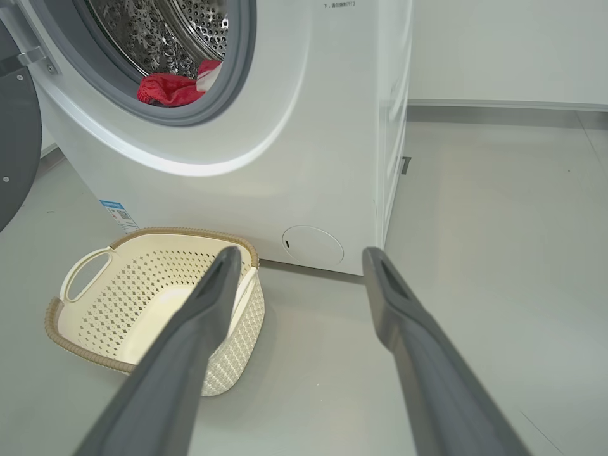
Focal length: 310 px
> depth check: the white washing machine located at [264, 126] vs the spot at pixel [261, 194], which is farther
spot at pixel [261, 194]
> depth of the spot at pixel [70, 111]
In centimetres, please. Digits only.
43.3
> I need the depth offset of the spot at pixel [261, 189] relative to the spot at pixel [325, 151], please. In centimetres, please. Digits only.
6.4
> More than 60 cm between the camera and the spot at pixel [250, 397]? (Y/N)
N.
> Depth estimate for the spot at pixel [246, 209], please. In centimetres, please. Digits only.
43.9
> What's the straight distance from the spot at pixel [261, 194] over to the white washing machine located at [264, 126]? In centimetres, please. Digits only.
9.2
> In the actual world, the spot at pixel [246, 209] is how far from the spot at pixel [325, 151]? In centimetres, please. Digits only.
15.3
